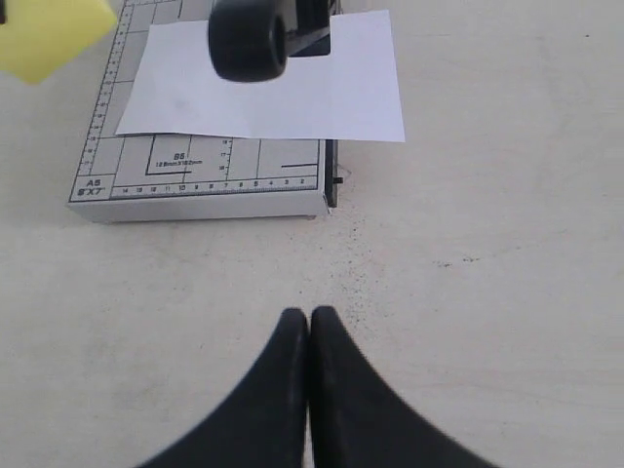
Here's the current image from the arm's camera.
Input: For point 86,52 and point 527,422, how much farther from the camera is the first, in centimeters? Leave out the unit.
Output: 19.1
Input: For point 483,135 and point 342,383, how much farther from the camera is the first, in centimeters? Leave out the unit.
Output: 24.6
Input: For point 42,165 and point 107,302, how much farther from the camera is the first, in centimeters? Leave out the unit.
Output: 6.6
Input: Please report the distance between the lens and point 433,107. Report lengths in centimeters. Leave out the unit.
Output: 34.5
Input: Tell me the distance between point 433,107 and point 342,383. Report lengths in centimeters. Leave out the unit.
Output: 29.5
Input: Give an estimate of the distance between point 86,52 and point 483,135. Report lengths in centimeters. Leave out the unit.
Output: 35.4
